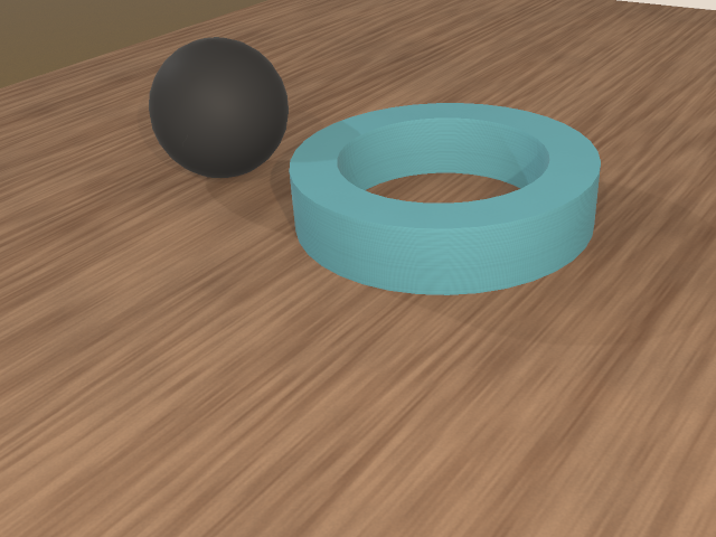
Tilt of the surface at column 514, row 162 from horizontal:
90°
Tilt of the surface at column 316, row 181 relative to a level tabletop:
0°
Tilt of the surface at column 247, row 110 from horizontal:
77°
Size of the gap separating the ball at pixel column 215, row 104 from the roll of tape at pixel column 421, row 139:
17 mm
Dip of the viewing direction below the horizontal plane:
31°
